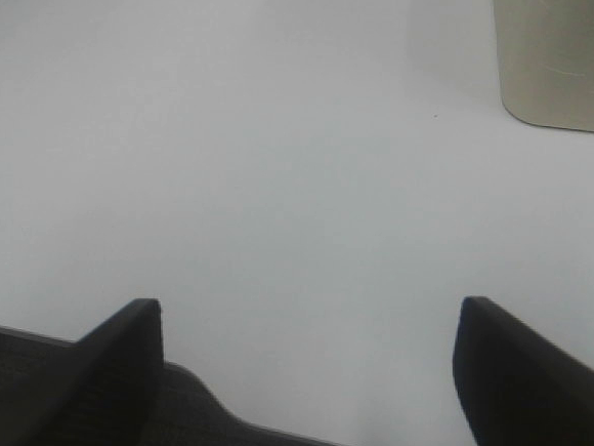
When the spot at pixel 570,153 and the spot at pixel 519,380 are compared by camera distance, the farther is the spot at pixel 570,153.
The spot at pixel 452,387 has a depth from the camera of 31.4 centimetres.
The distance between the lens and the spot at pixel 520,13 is 36.4 centimetres.
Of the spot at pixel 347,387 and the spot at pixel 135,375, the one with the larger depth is the spot at pixel 347,387.
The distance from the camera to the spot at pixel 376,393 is 31.5 centimetres.
